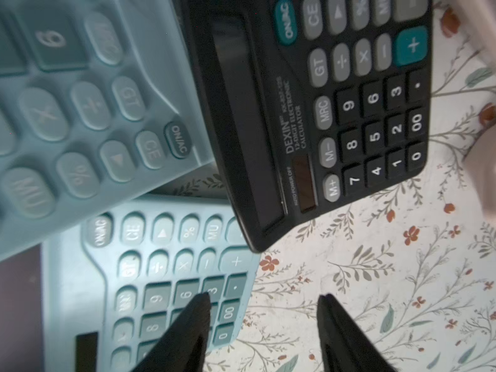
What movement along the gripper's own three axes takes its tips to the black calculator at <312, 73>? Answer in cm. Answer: right: 2.2 cm; up: 8.7 cm; forward: 5.8 cm
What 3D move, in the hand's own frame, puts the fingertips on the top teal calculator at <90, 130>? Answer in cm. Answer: left: 7.2 cm; up: 6.8 cm; forward: 2.3 cm
